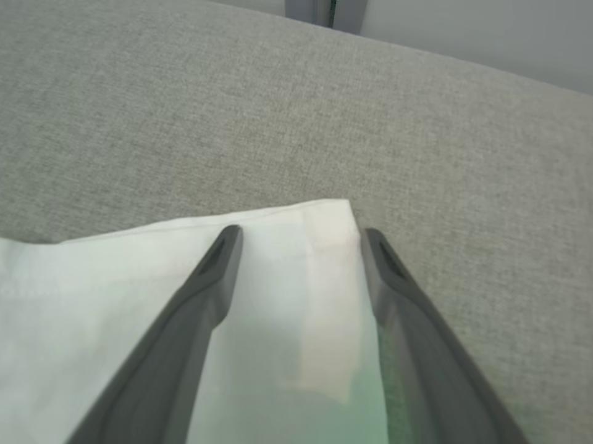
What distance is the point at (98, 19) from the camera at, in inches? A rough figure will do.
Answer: Looks like 7 inches.
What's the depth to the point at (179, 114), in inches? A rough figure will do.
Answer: 6 inches or so.
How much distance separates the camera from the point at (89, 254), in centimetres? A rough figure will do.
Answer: I'd estimate 12 centimetres.
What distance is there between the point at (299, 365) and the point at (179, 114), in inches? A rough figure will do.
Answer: Just about 5 inches.
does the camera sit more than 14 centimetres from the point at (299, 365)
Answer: Nope
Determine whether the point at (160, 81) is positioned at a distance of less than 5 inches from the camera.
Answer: Nope
